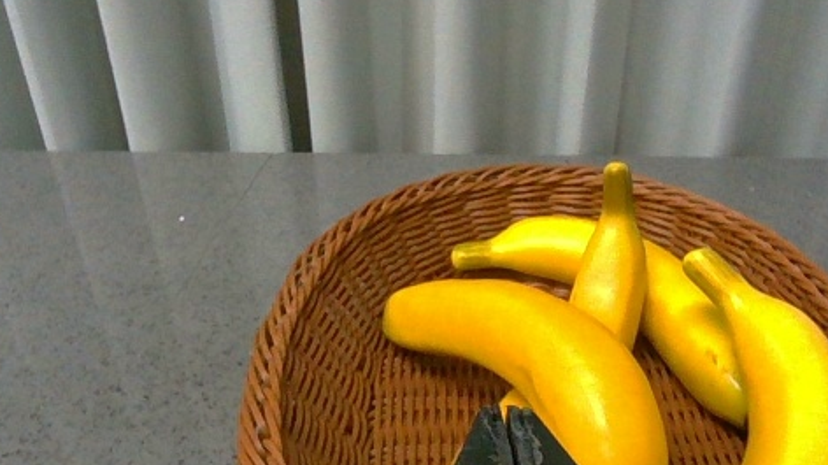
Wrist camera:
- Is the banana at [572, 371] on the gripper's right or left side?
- Right.
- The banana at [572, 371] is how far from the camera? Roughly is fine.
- Approximately 25 cm.
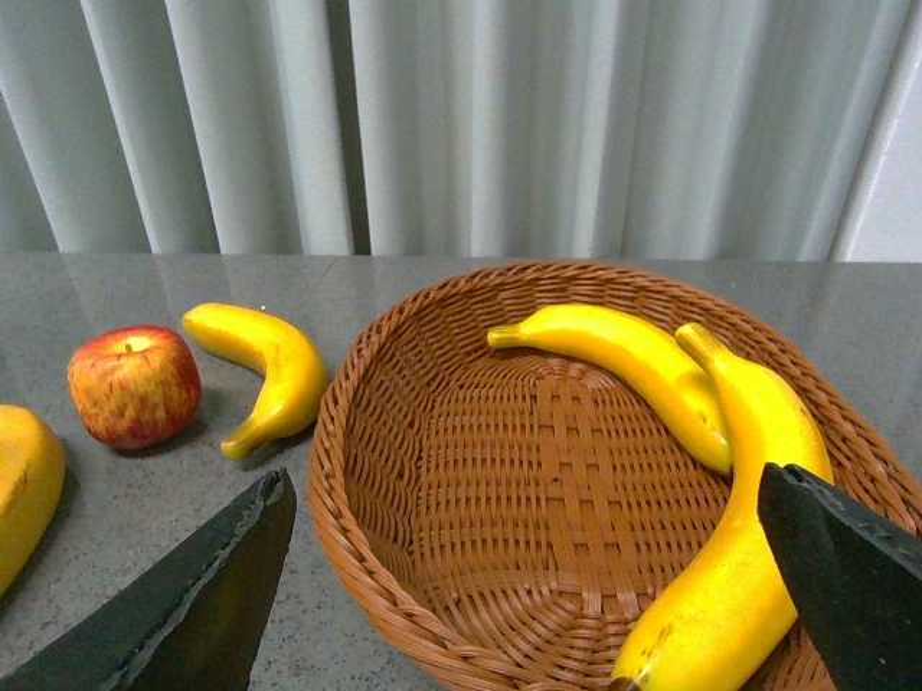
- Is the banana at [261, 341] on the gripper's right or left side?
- Left.
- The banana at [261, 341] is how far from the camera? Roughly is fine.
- Approximately 39 cm.
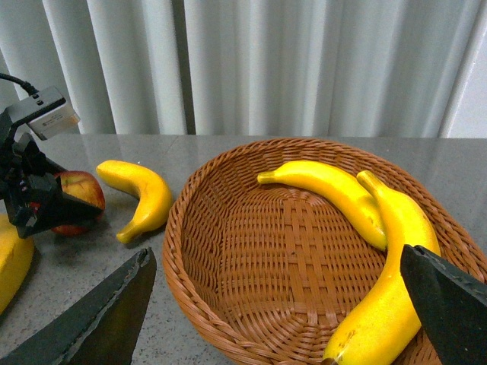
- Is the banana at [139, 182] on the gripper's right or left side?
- Left.
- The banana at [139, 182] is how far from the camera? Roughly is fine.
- Approximately 39 cm.
